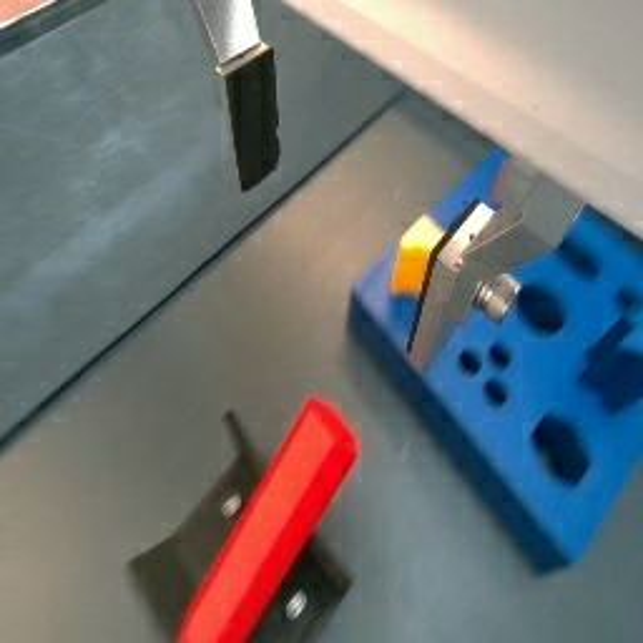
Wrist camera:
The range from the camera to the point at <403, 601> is 29.9 cm.
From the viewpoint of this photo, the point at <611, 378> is 29.9 cm away.
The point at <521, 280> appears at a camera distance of 36.0 cm.
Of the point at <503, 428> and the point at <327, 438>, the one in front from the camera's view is the point at <327, 438>.
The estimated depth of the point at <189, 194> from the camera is 40.8 cm.
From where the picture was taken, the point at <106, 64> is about 36.7 cm away.
